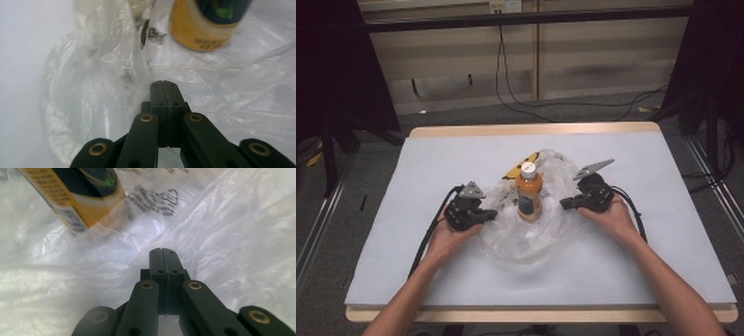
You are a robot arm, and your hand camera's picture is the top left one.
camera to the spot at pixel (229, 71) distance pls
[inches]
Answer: 6 in.
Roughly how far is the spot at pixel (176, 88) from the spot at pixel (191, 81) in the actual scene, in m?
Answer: 0.05 m.
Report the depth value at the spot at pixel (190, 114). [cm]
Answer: 7 cm.
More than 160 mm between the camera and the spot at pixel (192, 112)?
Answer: No.
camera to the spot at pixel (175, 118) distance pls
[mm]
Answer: 78 mm.
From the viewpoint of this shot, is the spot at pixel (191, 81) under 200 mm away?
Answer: Yes.
